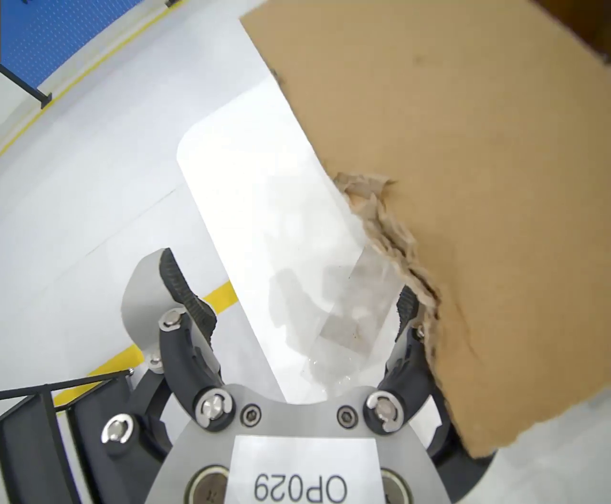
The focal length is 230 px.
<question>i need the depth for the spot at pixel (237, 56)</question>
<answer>133.9 centimetres.</answer>
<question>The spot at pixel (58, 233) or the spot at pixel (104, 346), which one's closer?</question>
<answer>The spot at pixel (104, 346).</answer>
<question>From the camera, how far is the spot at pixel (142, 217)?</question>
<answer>118.8 centimetres.</answer>
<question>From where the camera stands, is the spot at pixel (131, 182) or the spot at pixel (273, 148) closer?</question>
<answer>The spot at pixel (273, 148).</answer>
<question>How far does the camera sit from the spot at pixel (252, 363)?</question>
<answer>91.2 centimetres.</answer>
